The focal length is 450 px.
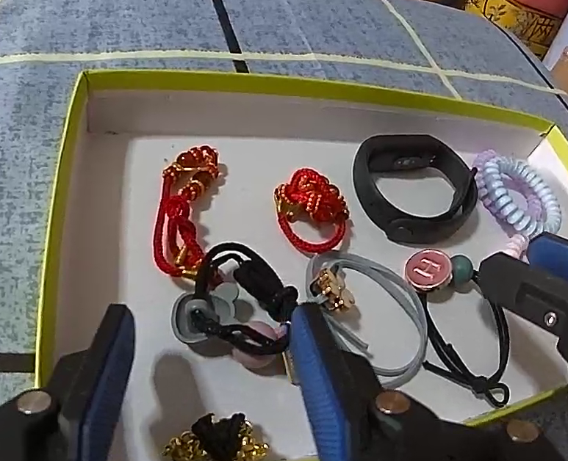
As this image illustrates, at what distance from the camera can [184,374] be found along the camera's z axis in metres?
0.14

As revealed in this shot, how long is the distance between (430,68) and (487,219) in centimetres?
13.9

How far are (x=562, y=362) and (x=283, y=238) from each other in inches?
5.94

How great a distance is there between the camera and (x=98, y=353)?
89 mm

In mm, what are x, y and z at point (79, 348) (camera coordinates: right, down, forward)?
(-63, 38, 129)

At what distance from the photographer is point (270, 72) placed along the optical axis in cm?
24.8

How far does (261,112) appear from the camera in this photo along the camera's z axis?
201 mm

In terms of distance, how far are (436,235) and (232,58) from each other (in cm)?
14.9

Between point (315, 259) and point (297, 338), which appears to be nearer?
point (297, 338)

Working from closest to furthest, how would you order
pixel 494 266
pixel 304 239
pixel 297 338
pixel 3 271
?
pixel 297 338 → pixel 3 271 → pixel 494 266 → pixel 304 239

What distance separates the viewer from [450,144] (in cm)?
24.3

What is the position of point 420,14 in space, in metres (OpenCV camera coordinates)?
(0.130, -0.190, 0.362)

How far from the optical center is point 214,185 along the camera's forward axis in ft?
0.61

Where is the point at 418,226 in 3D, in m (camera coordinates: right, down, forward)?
(0.057, -0.001, 0.187)

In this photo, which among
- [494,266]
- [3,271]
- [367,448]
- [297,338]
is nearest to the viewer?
[367,448]

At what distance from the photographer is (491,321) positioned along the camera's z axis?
0.18m

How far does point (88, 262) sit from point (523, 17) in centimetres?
112.8

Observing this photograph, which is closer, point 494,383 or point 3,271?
point 3,271

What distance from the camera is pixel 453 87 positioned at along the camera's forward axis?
30.0 cm

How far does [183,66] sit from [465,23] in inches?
11.99

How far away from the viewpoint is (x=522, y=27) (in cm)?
92.1

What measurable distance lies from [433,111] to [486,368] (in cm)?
13.0

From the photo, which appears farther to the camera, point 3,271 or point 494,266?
point 494,266
